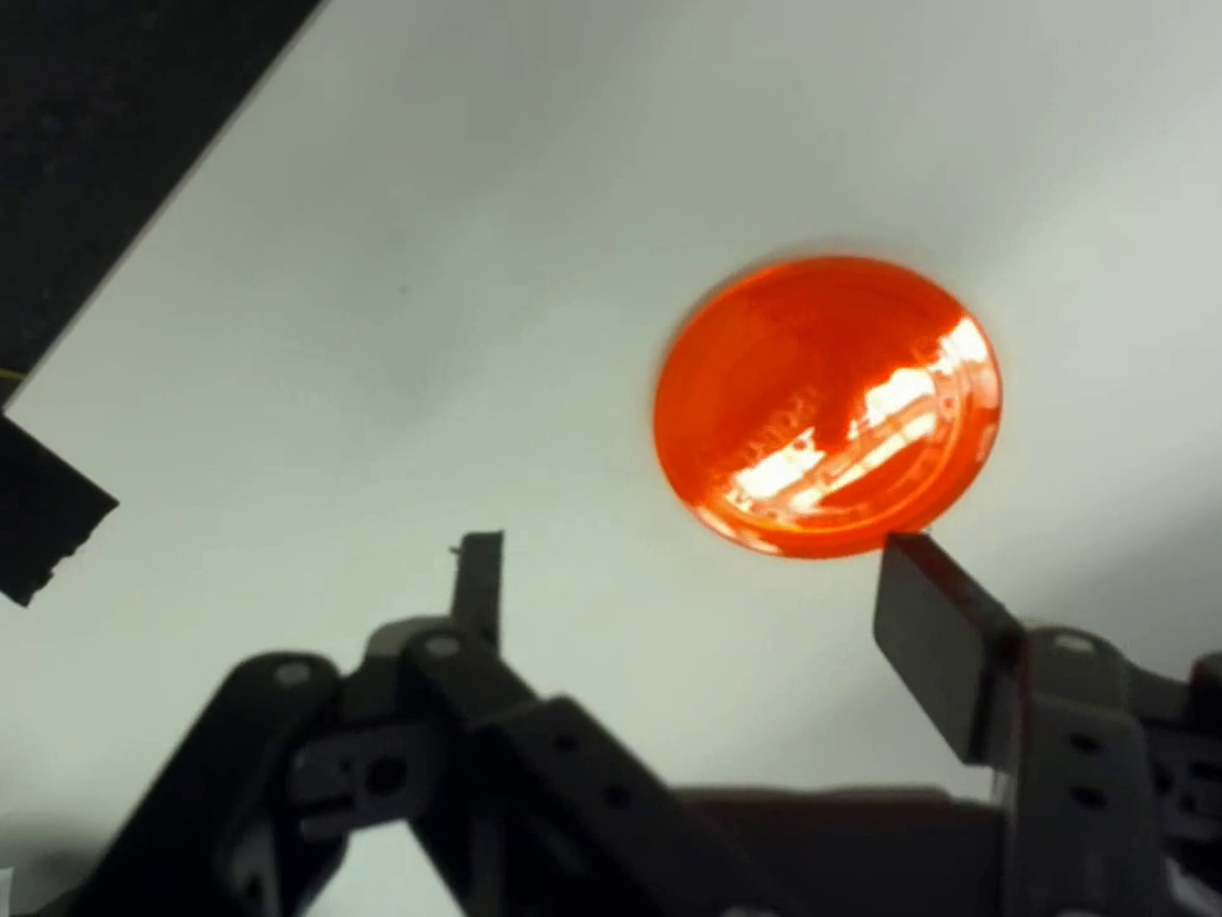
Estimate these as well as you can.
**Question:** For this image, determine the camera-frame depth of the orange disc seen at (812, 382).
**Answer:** The depth is 192 millimeters.

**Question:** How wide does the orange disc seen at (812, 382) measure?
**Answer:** Something like 70 millimeters.

